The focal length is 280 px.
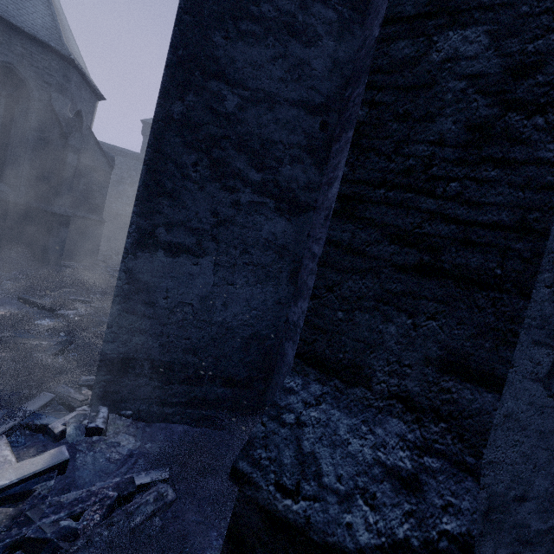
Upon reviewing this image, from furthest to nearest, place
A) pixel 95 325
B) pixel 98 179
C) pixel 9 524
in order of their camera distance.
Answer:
pixel 98 179 > pixel 95 325 > pixel 9 524

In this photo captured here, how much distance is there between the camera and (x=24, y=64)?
8.77m

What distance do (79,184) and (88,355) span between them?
10.8 meters

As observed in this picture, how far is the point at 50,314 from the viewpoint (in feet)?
21.1

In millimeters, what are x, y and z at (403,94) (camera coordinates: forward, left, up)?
(950, -435, 625)

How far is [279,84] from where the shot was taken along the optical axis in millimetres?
3877

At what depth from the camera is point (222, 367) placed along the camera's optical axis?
4.13 meters

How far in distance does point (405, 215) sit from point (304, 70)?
13.4 ft

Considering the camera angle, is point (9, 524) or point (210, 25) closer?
point (9, 524)

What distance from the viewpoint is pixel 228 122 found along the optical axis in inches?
149

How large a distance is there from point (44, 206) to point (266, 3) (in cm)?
978

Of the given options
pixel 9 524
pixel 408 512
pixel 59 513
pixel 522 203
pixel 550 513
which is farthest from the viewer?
pixel 550 513

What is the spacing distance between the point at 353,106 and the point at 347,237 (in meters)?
3.47

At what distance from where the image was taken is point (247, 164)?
12.8 ft

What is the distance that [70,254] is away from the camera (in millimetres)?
12609

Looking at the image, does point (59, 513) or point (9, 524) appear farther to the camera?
point (59, 513)

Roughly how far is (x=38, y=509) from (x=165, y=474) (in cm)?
107

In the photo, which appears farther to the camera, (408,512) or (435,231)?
(435,231)

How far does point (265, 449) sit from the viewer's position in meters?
0.85

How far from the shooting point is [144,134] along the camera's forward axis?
36562 millimetres

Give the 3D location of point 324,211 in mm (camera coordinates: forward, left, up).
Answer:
(3807, -648, 898)

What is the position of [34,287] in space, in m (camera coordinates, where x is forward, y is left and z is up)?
(7.58, 6.65, -0.30)

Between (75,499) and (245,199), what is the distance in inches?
146
